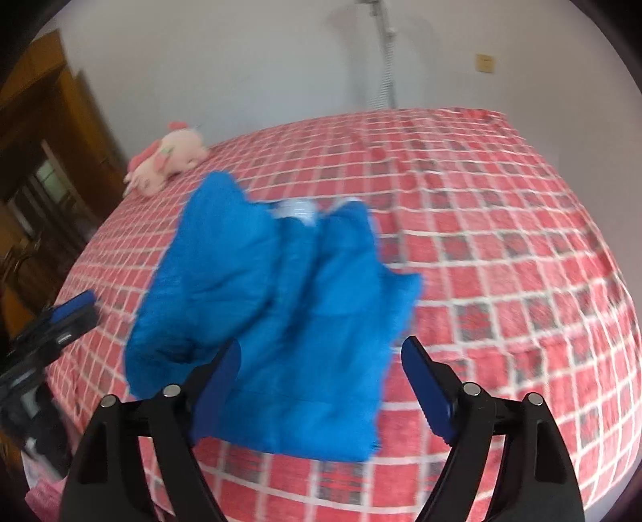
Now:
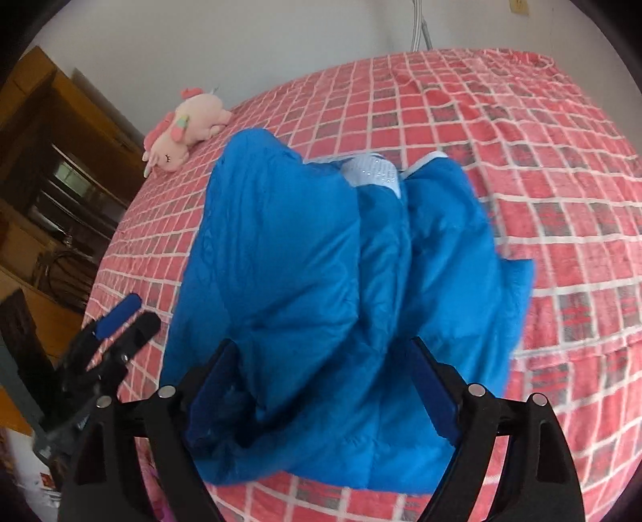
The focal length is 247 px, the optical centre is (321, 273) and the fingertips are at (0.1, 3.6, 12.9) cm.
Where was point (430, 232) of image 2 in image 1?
[330, 250]
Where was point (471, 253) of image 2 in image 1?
[354, 263]
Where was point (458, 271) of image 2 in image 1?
[342, 273]
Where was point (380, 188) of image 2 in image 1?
[293, 218]
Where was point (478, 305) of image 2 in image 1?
[355, 295]
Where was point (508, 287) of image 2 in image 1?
[392, 290]
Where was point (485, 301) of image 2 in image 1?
[361, 293]
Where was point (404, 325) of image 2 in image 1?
[302, 308]
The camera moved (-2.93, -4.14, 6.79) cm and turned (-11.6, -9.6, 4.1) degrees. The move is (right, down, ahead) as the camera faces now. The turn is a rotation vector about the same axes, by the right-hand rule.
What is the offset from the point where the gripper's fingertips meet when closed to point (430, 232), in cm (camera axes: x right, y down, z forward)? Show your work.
Match in image 1: (330, 250)
Lens distortion: too large to triangulate
Estimated depth ≈ 14.2 cm
Right of the camera ≈ 6.8 cm
Down from the camera ≈ -2.6 cm
From the fingertips = (right, down, depth) - fingertips = (6.8, -2.6, 14.2) - (0.1, 3.6, 12.9) = (6.7, -6.2, 1.3) cm
Between the fingers? no
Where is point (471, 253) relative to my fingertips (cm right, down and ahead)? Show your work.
Match in image 1: (354, 263)
Lens distortion: too large to triangulate
Estimated depth ≈ 12.7 cm
Right of the camera ≈ 8.9 cm
Down from the camera ≈ -1.2 cm
From the fingertips = (right, down, depth) - fingertips = (8.9, -1.2, 12.7) - (0.1, 3.6, 12.9) = (8.8, -4.8, -0.2) cm
Between the fingers? no
